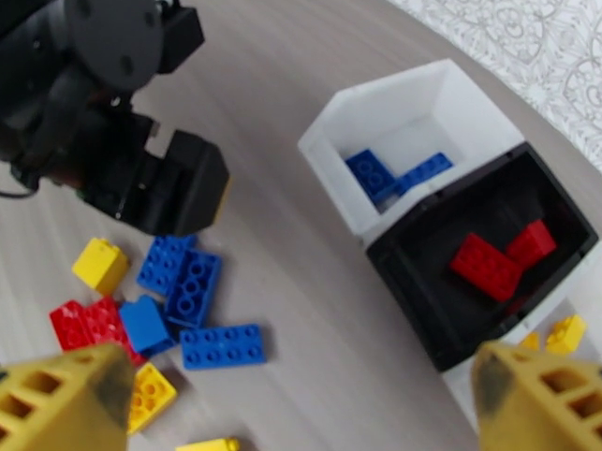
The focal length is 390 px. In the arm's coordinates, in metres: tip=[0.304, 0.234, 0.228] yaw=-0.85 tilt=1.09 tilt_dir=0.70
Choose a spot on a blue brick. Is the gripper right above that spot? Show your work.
Blue brick: at (215, 347)
Where the gripper would land: (301, 405)
Offset right in the image ≈ -0.065 m
Offset up in the image ≈ 0.043 m
Image right, in the arm's axes = (cos(yaw), sin(yaw)) = (cos(-0.85), sin(-0.85)) = (0.660, -0.751)
Image up, in the arm's axes = (-sin(yaw), cos(yaw)) = (0.751, 0.660)
Move = offset right × image right + offset up × image up = -0.065 × (0.660, -0.751) + 0.043 × (0.751, 0.660) = (-0.011, 0.077) m
Goal = tip + move = (0.304, 0.234) + (-0.011, 0.077) = (0.293, 0.311) m
Distance to move = √((-0.011)² + 0.077²) = 0.078 m
Lined up (within 0.02 m)? 0.078 ≥ 0.02, so no
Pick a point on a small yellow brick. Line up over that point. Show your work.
Small yellow brick: at (226, 448)
Where the gripper would land: (301, 405)
Offset right in the image ≈ -0.053 m
Offset up in the image ≈ -0.037 m
Image right, in the arm's axes = (cos(yaw), sin(yaw)) = (cos(-0.85), sin(-0.85)) = (0.660, -0.751)
Image up, in the arm's axes = (-sin(yaw), cos(yaw)) = (0.751, 0.660)
Move = offset right × image right + offset up × image up = -0.053 × (0.660, -0.751) + (-0.037) × (0.751, 0.660) = (-0.063, 0.015) m
Goal = tip + move = (0.304, 0.234) + (-0.063, 0.015) = (0.241, 0.249) m
Distance to move = √((-0.063)² + 0.015²) = 0.065 m
Lined up before moving (within 0.02 m)? 0.065 ≥ 0.02, so no
